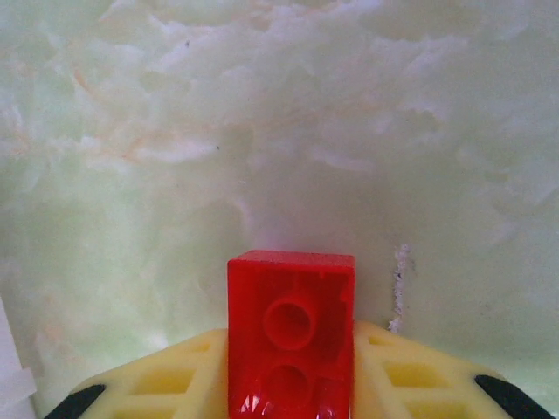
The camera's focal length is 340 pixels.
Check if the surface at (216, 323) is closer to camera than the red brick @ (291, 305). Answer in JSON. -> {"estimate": false}
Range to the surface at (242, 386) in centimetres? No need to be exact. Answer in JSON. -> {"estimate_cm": 9}
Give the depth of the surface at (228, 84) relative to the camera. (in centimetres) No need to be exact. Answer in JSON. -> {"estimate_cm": 11}
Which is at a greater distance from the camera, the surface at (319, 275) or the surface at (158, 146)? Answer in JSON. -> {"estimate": "surface at (158, 146)"}
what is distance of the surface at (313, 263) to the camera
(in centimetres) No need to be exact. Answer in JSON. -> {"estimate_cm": 9}
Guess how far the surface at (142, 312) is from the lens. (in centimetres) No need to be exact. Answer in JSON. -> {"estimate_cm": 12}
